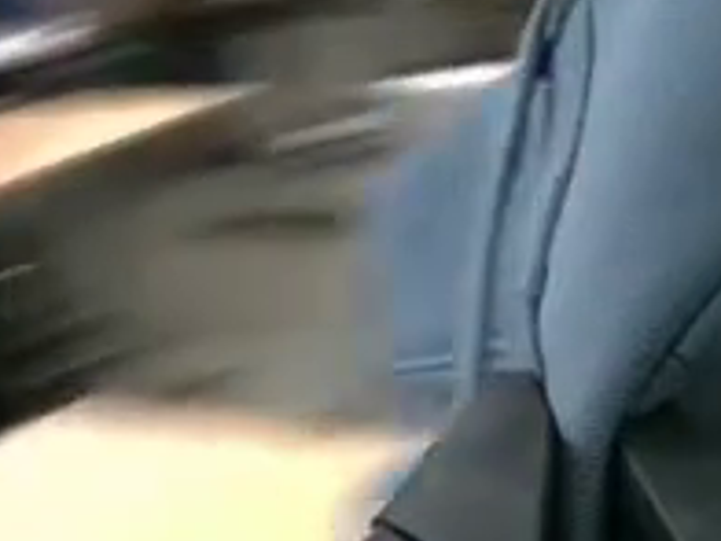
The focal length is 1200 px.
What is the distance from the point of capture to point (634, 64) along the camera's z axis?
0.341 ft

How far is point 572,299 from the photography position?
9.7 centimetres

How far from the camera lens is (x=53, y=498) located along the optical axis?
51.96 inches

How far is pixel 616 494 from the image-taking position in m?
0.084

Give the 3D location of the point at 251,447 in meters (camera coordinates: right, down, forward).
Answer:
(-0.119, 0.198, 1.367)

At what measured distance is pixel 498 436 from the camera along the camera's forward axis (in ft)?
0.290

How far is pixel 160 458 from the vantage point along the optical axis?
1372 millimetres

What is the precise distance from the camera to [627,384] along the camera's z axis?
9.1 cm

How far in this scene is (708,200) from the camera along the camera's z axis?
0.097 metres

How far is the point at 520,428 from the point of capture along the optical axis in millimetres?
89
